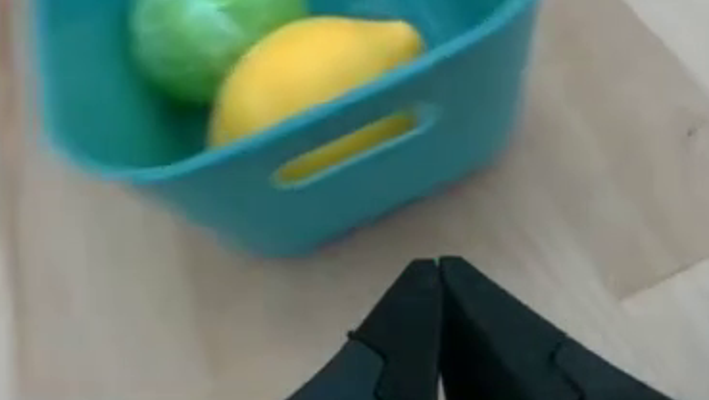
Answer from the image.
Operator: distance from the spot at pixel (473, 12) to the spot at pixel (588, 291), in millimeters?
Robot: 77 mm
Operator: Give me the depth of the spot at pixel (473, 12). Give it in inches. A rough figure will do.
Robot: 6 in
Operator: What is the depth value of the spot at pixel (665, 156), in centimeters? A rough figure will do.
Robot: 15 cm
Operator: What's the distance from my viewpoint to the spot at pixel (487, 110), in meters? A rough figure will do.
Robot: 0.13 m
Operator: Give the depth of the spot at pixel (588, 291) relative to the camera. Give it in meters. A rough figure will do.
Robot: 0.14 m
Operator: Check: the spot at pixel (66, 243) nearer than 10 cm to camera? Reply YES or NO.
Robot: NO
